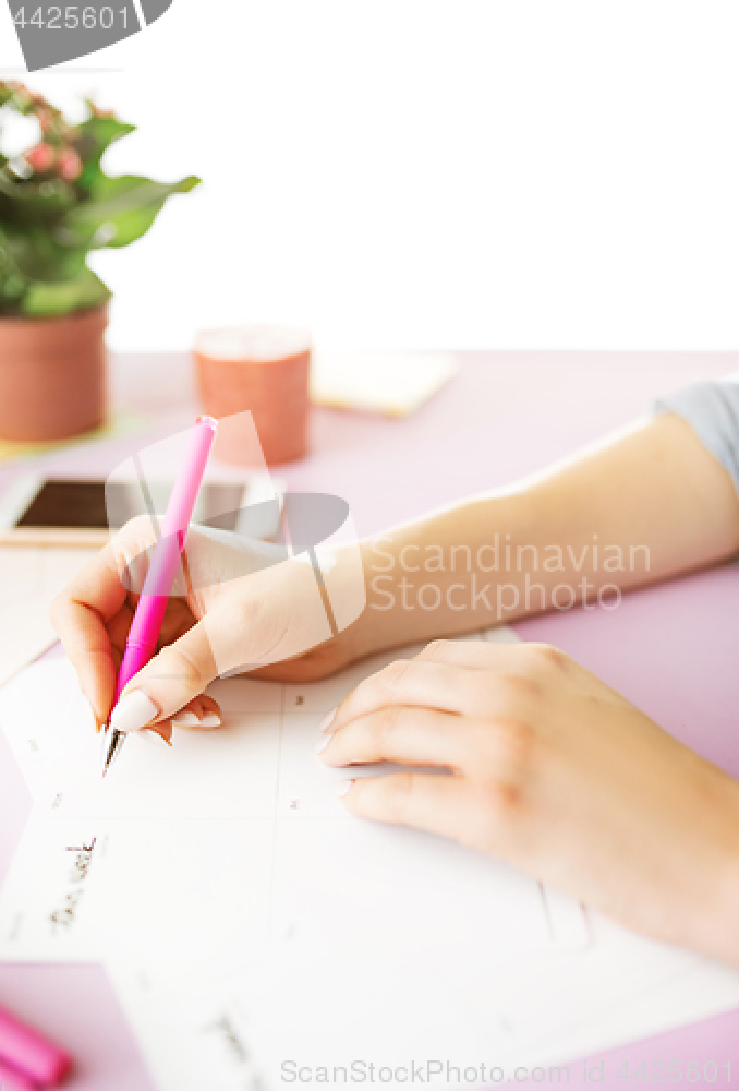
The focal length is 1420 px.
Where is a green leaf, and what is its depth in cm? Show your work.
Pixel: (120, 210)
Edge pixels: (70, 232), (195, 177)
Span in the image = sqrt((195 - 70)^2 + (232 - 177)^2) = 137 px
Actual span ≈ 6.4 cm
Depth = focal length * actual span / span in the image = 1420 * 6.4 / 137 = 66.3 cm
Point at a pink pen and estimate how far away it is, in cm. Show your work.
Pixel: (164, 566)
Edge pixels: (103, 775), (208, 417)
Span in the image = sqrt((208 - 103)^2 + (775 - 417)^2) = 373 px
Actual span ≈ 13.0 cm
Depth = focal length * actual span / span in the image = 1420 * 13.0 / 373 = 49.5 cm
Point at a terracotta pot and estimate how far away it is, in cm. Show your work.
Pixel: (256, 391)
Edge pixels: (243, 326), (271, 463)
Span in the image = sqrt((271 - 243)^2 + (463 - 326)^2) = 140 px
Actual span ≈ 6.6 cm
Depth = focal length * actual span / span in the image = 1420 * 6.6 / 140 = 66.9 cm
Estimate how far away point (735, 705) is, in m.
0.515
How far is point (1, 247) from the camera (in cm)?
65.2
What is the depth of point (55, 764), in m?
0.486
